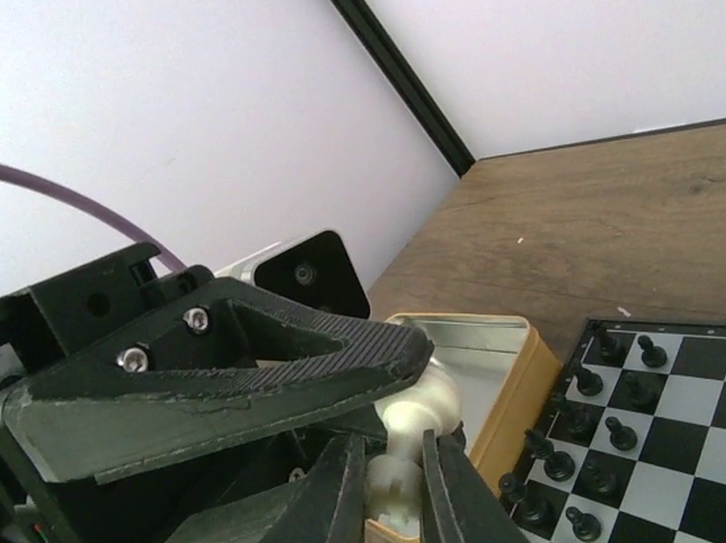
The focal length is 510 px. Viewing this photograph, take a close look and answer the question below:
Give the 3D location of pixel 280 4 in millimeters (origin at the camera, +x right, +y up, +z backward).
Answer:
(-113, 365, -707)

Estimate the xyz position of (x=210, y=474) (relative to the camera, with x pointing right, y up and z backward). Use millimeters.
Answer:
(-40, -54, -136)

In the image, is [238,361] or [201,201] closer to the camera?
[238,361]

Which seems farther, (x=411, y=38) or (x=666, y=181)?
(x=411, y=38)

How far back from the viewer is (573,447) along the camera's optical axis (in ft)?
1.076

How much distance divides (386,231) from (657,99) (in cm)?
41.0

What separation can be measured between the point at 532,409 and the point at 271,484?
0.892ft

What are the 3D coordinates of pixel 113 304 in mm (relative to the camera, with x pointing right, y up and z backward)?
(-69, -9, -143)

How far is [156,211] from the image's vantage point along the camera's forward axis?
0.651m

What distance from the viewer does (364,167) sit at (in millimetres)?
787

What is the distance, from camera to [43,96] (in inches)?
23.07

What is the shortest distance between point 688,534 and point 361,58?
71.2 centimetres

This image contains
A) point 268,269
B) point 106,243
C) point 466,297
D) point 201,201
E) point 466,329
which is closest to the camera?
point 268,269

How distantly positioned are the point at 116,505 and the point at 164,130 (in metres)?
0.610

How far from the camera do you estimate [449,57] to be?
0.709 meters

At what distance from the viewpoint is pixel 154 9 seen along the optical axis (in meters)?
0.634

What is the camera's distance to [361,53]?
772 millimetres

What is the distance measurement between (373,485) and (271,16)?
2.410 feet

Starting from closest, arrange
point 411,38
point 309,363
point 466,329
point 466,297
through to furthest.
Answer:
point 309,363, point 466,329, point 466,297, point 411,38

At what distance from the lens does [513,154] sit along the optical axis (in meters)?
0.774

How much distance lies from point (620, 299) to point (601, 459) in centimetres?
15.3

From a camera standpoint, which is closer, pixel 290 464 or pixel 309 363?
pixel 309 363

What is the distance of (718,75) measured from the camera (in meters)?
0.483
